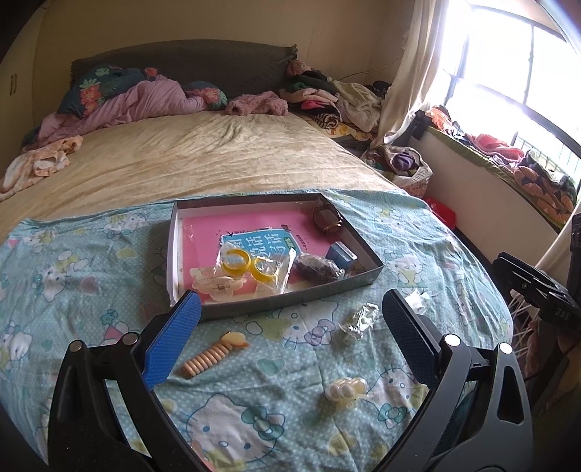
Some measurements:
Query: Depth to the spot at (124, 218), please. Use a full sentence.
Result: The spot at (124, 218) appears at a camera distance of 345 mm.
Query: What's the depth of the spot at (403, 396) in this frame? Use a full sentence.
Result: In this image, the depth of the spot at (403, 396) is roughly 193 mm.
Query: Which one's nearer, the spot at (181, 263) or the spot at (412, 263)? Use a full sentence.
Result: Of the spot at (412, 263) and the spot at (181, 263), the one nearer the lens is the spot at (181, 263).
